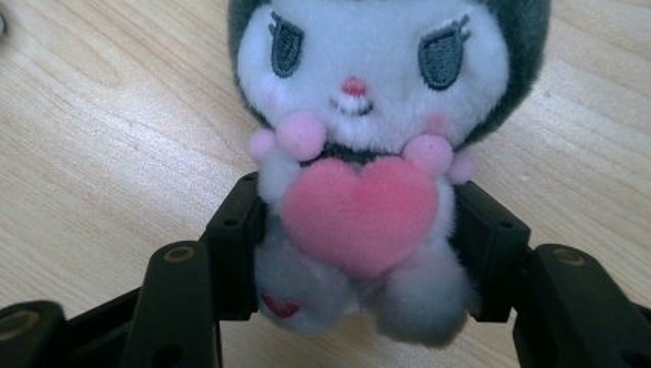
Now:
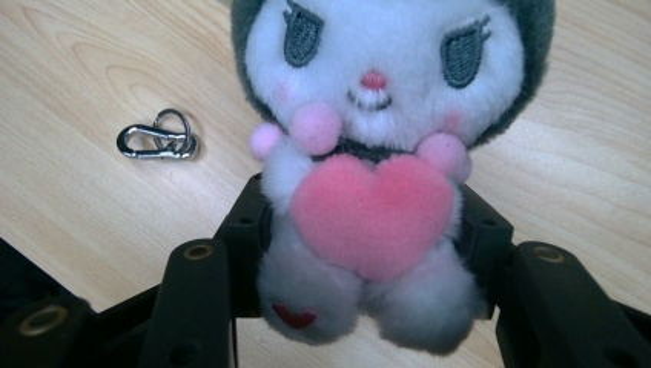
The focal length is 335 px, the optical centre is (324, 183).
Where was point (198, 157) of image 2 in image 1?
[8, 46]
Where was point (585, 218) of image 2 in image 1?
out of view
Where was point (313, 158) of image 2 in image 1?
moved
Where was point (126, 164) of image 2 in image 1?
out of view
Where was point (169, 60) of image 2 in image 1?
out of view
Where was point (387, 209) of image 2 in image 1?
moved
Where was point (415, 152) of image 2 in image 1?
moved
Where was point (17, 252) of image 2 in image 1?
out of view
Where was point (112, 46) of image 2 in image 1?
out of view
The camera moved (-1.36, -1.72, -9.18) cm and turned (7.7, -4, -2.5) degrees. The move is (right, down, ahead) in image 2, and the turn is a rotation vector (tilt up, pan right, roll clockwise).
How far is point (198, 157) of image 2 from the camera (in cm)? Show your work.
In image 1: (8, 46)
Lens distortion: small
Corrected for the turn = (8, 46) rotated by (-7.7, 4, 2.5) degrees = (67, 91)
Parallax in x = 67 − 198 = -131 px
Pixels from centre = 67 − 324 = -257 px
Depth = (focal length × move right − pixels from centre × move ahead) / parallax = (335 × (-1.36) − (-257) × (-9.18)) / (-131) = (-455.6 − 2359.26) / (-131) = -2814.86 / (-131) = 21.5 cm
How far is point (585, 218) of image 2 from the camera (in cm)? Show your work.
In image 1: out of view, so can't triangulate
Estimated depth ≈ 19.2 cm
